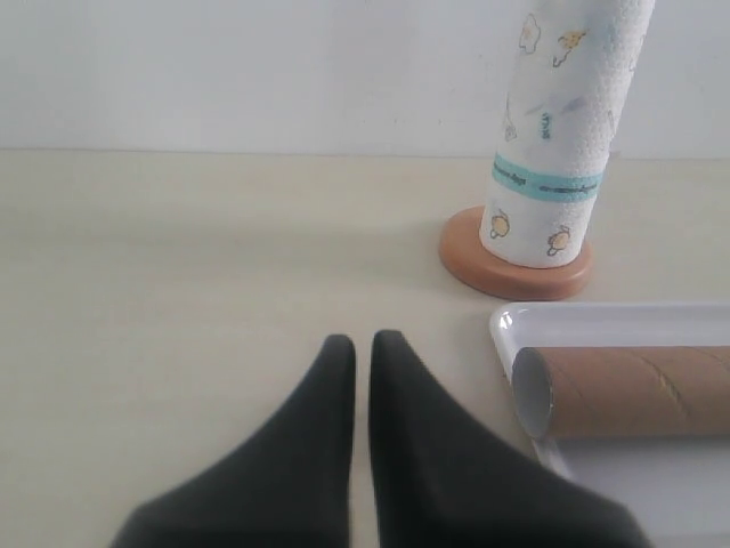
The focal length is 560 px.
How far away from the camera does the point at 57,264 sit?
46.9cm

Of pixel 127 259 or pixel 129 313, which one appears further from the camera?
pixel 127 259

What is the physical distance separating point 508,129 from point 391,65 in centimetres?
26.1

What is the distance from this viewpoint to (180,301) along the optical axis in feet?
1.416

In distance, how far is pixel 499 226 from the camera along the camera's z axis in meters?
0.448

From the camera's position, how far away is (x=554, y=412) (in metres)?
0.295

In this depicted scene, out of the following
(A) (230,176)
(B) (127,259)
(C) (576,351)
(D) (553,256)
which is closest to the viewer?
(C) (576,351)

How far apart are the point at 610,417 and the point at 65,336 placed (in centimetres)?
35.2

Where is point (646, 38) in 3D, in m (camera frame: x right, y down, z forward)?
(0.310, -0.230, 0.621)

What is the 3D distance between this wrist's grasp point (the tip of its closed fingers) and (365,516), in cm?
20.2

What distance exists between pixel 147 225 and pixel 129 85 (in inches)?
7.65

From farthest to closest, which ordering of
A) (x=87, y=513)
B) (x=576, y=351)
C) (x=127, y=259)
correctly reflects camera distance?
1. (x=127, y=259)
2. (x=576, y=351)
3. (x=87, y=513)

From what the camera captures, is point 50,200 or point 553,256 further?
point 50,200

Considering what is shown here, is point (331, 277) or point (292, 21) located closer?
point (331, 277)

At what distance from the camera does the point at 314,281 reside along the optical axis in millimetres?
460

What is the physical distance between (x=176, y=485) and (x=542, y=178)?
0.995ft

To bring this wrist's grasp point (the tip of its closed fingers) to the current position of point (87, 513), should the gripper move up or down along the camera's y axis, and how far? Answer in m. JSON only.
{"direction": "down", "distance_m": 0.101}

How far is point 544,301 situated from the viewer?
44.5 cm

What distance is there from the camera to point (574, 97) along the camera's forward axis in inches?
14.14

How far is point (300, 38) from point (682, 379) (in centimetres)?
48.3

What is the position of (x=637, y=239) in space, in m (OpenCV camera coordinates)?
(0.261, -0.009, 0.539)

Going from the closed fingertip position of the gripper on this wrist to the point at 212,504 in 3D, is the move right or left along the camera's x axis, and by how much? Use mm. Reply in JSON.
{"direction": "left", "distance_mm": 16}

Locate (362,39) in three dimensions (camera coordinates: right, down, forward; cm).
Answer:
(-0.1, -22.6, 60.9)

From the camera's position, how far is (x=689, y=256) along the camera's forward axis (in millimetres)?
516

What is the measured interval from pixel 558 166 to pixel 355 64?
0.310 meters

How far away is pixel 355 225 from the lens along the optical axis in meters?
0.542

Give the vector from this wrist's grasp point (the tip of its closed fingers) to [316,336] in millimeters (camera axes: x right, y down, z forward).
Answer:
(-35, 31, 283)
